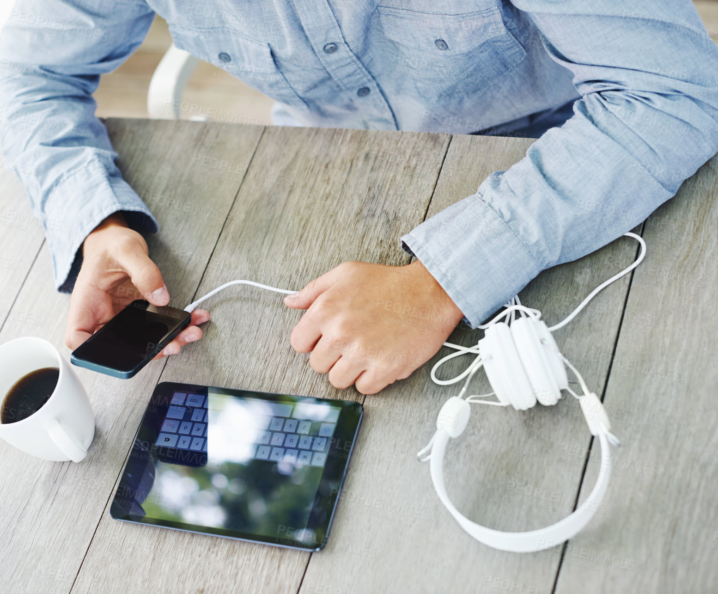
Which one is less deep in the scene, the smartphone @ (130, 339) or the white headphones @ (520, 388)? the white headphones
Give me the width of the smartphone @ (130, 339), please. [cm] roughly 5.2 centimetres
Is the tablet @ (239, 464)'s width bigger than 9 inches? no
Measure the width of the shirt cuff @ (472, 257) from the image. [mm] roughly 78 millimetres
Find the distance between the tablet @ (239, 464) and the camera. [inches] roughly 22.7 inches
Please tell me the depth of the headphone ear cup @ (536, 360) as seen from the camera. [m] roughly 0.534 metres
